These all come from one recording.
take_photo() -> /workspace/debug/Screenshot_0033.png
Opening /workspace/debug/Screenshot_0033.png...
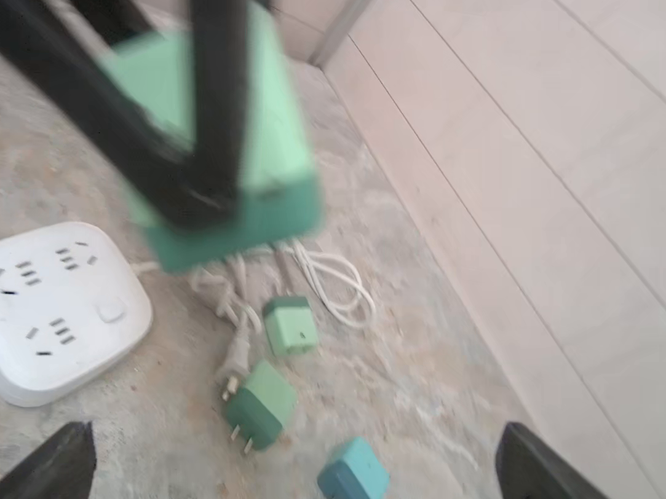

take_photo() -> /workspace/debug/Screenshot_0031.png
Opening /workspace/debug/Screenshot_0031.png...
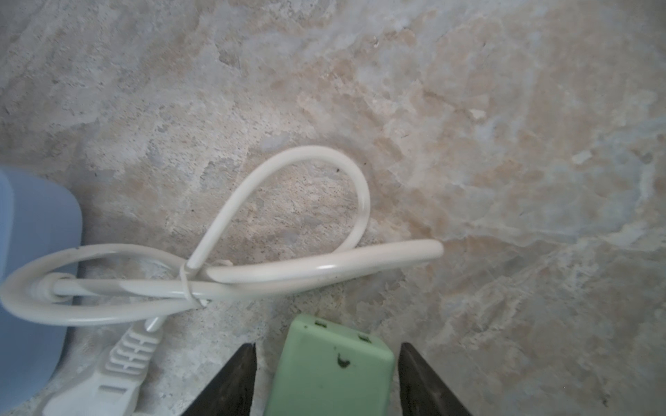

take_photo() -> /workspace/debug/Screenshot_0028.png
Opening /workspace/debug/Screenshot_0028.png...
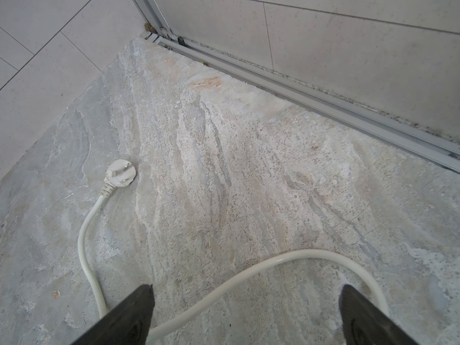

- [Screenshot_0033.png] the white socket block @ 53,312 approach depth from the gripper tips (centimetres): 14.4
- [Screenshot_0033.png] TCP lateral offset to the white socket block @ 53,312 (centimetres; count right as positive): -14.0
